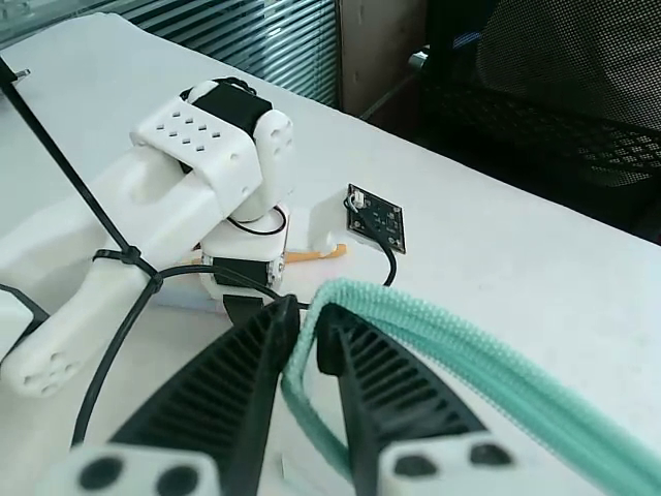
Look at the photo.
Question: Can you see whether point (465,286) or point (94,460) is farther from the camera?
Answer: Point (465,286) sits farther back.

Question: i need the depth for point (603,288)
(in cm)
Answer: It's roughly 36.4 cm from the lens.

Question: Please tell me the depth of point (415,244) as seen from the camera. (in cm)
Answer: I'd say 38.3 cm.

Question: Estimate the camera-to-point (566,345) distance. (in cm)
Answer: 33.4 cm, roughly.

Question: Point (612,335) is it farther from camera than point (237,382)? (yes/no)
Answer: Yes

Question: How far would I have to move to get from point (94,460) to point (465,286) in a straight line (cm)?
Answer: It comes to 31.6 cm.

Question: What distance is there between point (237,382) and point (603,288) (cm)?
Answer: Just about 34.8 cm.

